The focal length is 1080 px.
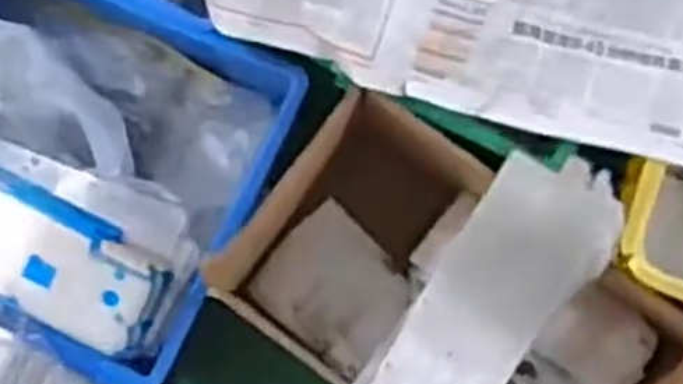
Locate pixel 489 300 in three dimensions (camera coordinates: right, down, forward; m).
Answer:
(0.154, 0.116, 1.166)

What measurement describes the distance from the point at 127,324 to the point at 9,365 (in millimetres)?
150

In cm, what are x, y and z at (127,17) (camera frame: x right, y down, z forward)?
(-27.2, -22.3, 137.0)

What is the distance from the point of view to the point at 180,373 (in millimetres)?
1461

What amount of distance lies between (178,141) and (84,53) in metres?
0.175

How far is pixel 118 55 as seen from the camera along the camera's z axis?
4.619ft

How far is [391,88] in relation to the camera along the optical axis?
116.9cm

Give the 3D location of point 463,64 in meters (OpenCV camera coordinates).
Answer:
(0.126, -0.133, 1.184)

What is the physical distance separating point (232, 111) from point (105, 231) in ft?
0.950

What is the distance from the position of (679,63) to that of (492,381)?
1.250 ft

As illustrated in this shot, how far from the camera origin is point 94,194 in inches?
49.66

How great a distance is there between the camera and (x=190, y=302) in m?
1.259

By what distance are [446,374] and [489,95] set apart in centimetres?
31.0

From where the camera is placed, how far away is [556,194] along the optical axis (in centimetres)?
114.9

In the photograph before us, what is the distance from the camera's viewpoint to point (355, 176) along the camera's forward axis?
4.970 ft

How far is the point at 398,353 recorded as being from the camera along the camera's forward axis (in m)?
1.168

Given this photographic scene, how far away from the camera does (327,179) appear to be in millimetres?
1507

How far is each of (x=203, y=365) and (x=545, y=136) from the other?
565 millimetres

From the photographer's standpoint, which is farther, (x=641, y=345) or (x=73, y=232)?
(x=641, y=345)
